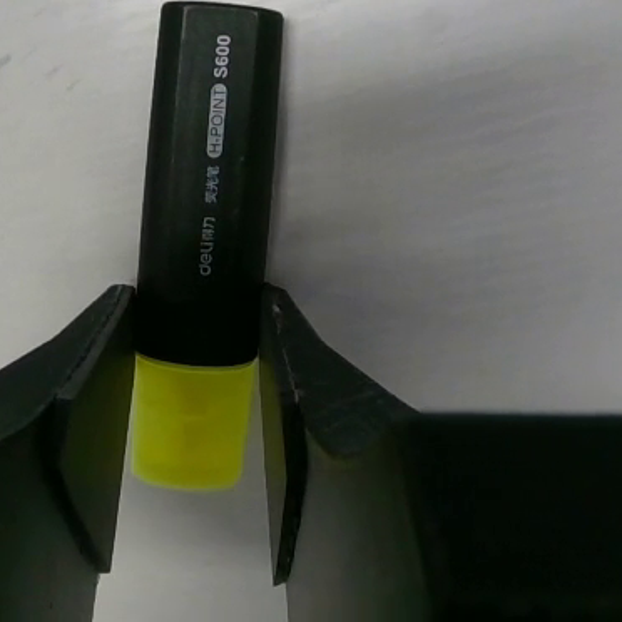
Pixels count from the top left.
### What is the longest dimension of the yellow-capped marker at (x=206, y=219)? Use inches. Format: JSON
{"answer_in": 4.1}

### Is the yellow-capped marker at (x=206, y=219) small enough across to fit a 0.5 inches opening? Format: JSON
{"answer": false}

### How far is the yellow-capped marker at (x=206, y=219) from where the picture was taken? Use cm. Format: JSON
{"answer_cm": 13.1}

